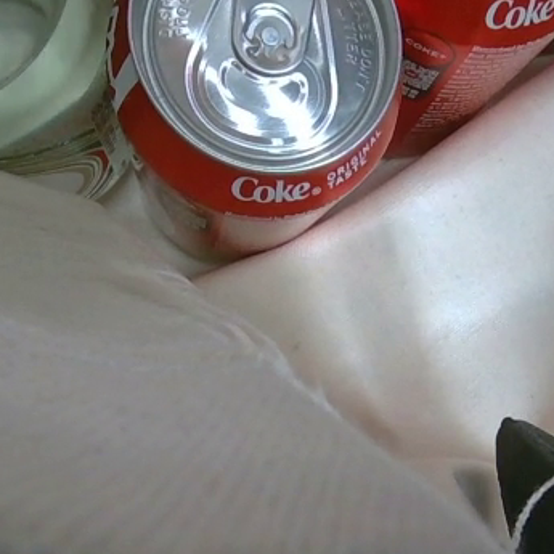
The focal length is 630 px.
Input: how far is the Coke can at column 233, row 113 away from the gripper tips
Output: 7.6 cm
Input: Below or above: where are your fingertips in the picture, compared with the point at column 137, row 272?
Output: below
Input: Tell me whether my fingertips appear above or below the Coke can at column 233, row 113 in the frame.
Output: below
